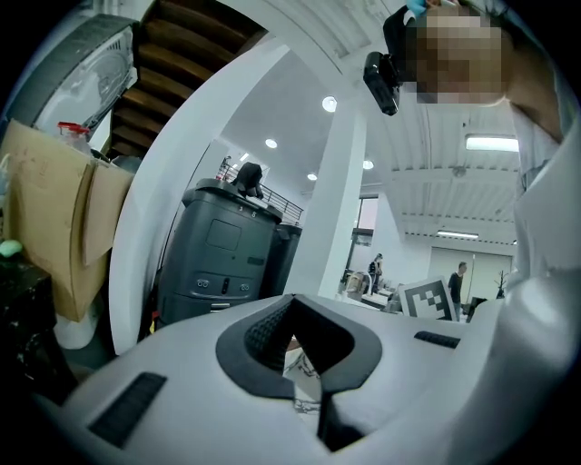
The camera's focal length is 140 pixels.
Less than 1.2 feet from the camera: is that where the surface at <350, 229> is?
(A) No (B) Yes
(A) No
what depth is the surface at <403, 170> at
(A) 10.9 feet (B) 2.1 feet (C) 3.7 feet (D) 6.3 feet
(D) 6.3 feet
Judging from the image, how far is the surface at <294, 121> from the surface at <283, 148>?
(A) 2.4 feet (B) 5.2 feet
(B) 5.2 feet
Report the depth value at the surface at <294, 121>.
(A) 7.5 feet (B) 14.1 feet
(B) 14.1 feet
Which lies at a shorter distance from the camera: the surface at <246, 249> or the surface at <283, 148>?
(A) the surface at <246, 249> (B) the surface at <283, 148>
(A) the surface at <246, 249>
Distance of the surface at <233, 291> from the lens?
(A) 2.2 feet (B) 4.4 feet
(A) 2.2 feet
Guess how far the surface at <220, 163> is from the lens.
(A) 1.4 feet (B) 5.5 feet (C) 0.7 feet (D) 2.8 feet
(B) 5.5 feet
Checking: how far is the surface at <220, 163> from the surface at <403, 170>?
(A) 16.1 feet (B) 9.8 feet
(B) 9.8 feet
